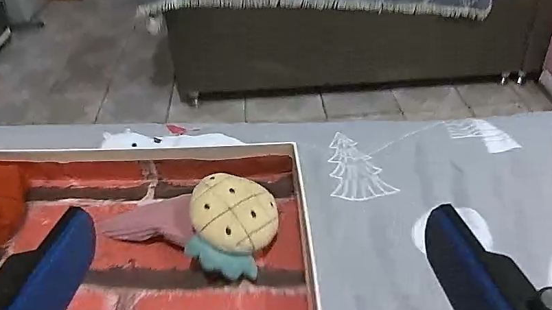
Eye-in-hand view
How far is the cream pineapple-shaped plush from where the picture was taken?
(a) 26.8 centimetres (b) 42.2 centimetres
a
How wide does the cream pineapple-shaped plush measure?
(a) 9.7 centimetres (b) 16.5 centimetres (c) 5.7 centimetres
c
